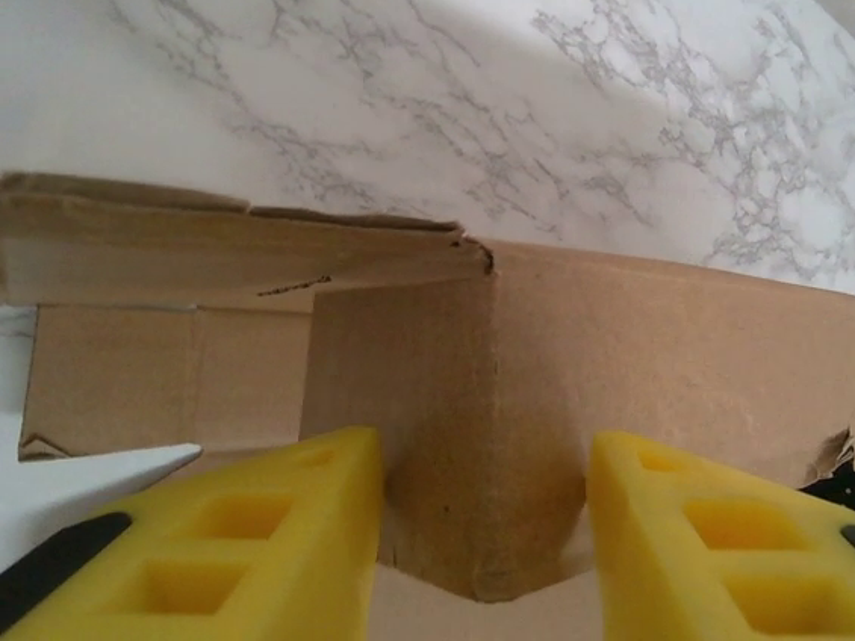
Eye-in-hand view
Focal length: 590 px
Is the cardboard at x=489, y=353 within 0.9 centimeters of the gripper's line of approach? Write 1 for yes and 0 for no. 0
